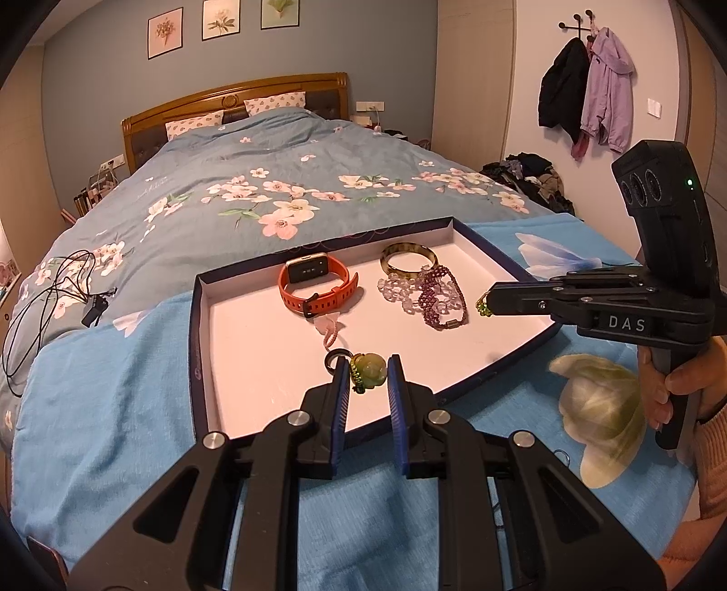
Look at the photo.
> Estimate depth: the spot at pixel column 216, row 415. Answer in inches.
around 6.3 in
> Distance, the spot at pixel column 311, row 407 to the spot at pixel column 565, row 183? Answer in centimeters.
around 186.7 cm
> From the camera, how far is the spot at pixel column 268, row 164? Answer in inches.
around 33.4 in
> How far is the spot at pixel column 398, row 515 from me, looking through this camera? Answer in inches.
around 4.8 in
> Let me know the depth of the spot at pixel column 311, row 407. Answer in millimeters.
around 89 mm
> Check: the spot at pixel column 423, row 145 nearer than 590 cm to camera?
yes
